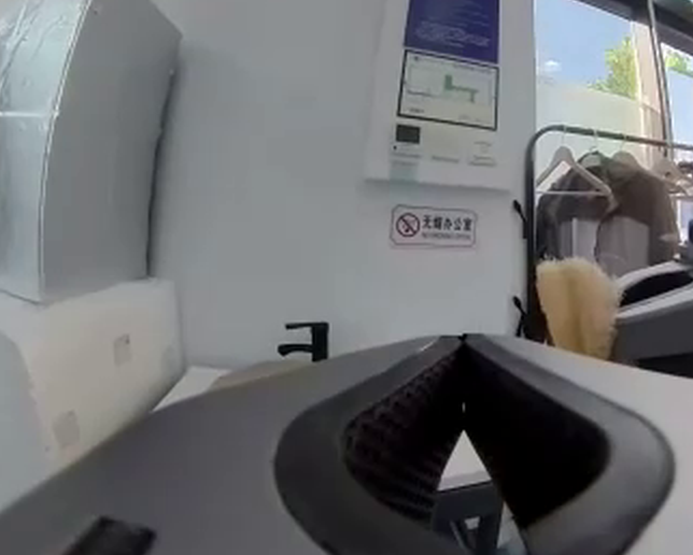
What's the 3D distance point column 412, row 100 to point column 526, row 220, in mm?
Somewhere around 496 millimetres.

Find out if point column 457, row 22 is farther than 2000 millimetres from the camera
No

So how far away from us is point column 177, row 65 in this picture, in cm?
Maybe 84.9 centimetres.

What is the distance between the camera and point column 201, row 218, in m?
About 0.923 metres.

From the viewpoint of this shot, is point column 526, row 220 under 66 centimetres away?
No

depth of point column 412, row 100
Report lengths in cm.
79.9 centimetres or so.

